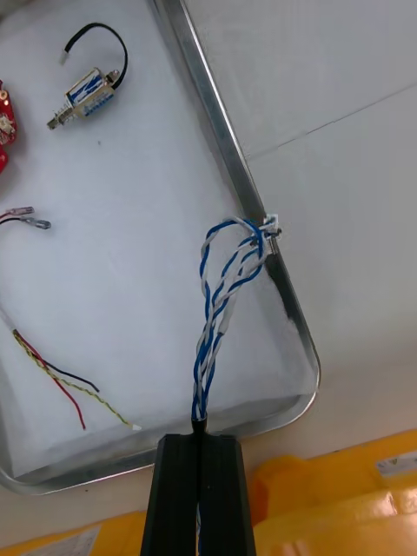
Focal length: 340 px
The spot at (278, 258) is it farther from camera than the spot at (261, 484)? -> nope
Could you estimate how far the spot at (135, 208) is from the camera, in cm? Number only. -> 24.4
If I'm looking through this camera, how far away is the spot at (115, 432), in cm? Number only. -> 25.9
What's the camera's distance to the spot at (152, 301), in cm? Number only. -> 24.9
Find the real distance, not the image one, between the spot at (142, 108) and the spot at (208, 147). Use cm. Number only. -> 5.3
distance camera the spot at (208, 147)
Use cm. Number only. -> 23.4
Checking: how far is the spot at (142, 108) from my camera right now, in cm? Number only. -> 23.7
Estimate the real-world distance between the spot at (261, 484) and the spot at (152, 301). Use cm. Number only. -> 15.4
